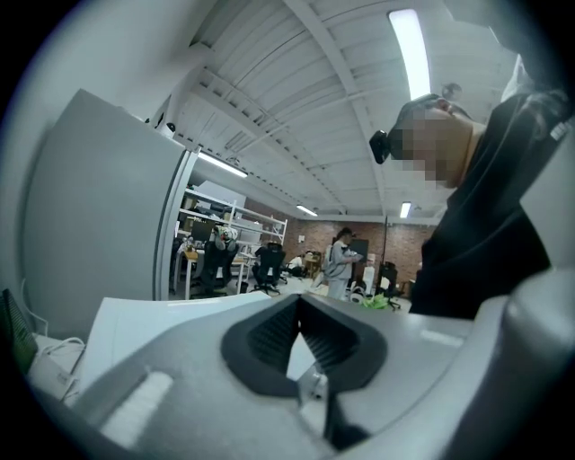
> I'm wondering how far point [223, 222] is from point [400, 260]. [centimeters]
514.3 centimeters
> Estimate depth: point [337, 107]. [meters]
1.306 meters
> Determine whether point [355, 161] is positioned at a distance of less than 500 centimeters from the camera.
yes
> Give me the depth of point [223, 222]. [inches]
111.1 inches
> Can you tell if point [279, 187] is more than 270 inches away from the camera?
no
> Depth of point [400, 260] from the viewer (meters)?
3.587 meters
